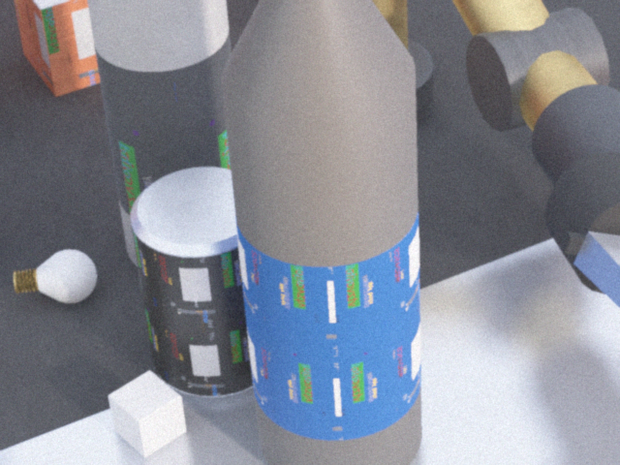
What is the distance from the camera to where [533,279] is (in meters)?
1.01

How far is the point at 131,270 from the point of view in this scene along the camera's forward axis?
1.04 meters

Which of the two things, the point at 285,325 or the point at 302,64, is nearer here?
the point at 302,64

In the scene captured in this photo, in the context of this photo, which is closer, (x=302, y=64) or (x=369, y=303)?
(x=302, y=64)

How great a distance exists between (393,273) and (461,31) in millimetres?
449

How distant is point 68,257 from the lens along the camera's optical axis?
1004mm

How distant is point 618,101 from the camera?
936 mm

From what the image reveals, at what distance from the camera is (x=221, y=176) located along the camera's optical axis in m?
0.92

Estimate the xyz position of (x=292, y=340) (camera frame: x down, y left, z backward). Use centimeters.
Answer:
(5.2, 0.9, -82.8)

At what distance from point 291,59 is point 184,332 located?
0.23 m

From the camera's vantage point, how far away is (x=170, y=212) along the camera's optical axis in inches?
35.54

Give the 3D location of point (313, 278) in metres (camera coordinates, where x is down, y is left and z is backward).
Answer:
(0.021, -0.002, -0.798)

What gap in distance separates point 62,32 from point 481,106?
30.5 centimetres

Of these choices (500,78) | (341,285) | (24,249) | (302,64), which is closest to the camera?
(302,64)

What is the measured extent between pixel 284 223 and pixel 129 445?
0.21m

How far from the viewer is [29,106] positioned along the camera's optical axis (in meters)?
1.18

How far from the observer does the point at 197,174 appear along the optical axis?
92.7 cm
